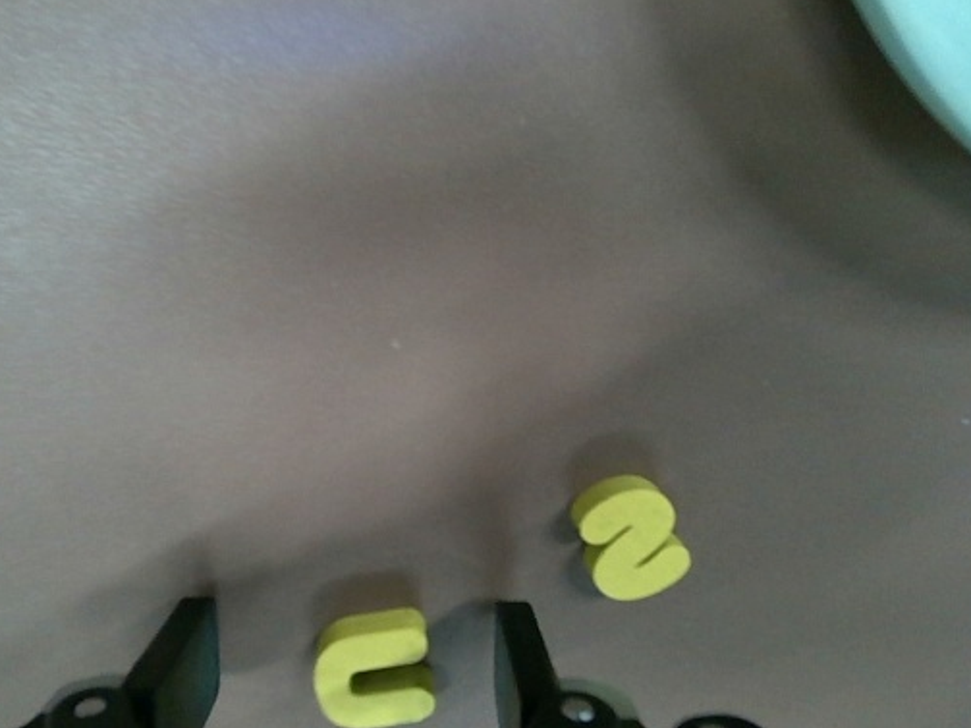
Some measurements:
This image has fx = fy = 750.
- Quick one: is the yellow letter @ 373,680 under 1.9 inches wide? Yes or no?
- yes
